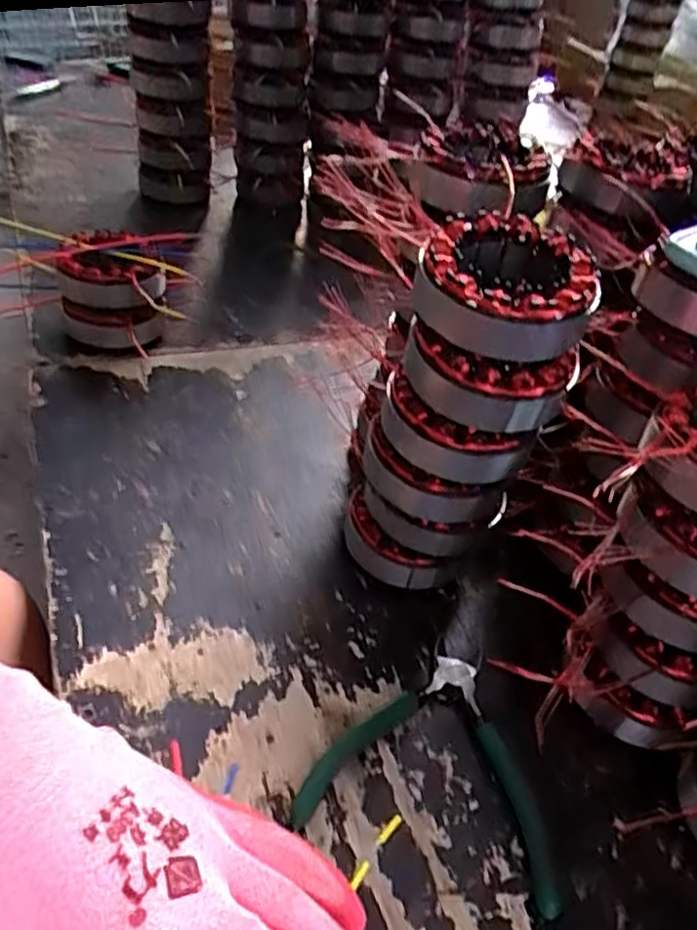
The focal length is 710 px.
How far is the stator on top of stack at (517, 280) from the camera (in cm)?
35.7
